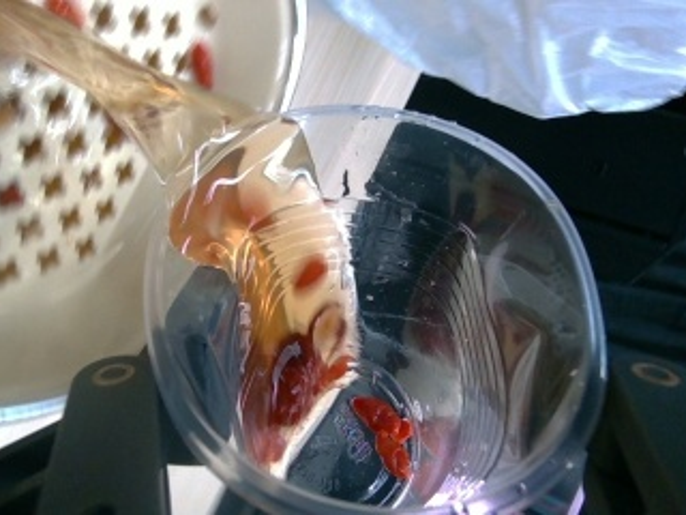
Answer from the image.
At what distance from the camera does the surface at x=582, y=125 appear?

1.431 meters or so.

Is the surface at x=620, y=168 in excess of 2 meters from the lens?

no

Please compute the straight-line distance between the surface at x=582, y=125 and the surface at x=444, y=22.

Roughly 1.404 meters in a straight line.

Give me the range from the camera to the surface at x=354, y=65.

Looks like 0.439 meters.

